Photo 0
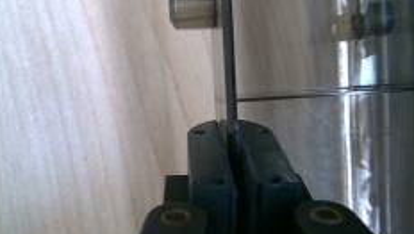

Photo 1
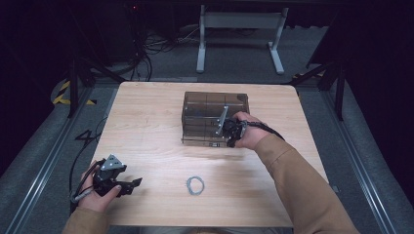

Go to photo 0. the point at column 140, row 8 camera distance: 14.3cm.
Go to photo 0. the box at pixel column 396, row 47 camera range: 15.5cm.
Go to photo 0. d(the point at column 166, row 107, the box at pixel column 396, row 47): 9.3cm.
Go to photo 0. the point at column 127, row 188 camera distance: 14.9cm.
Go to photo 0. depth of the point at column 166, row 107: 14.8cm.
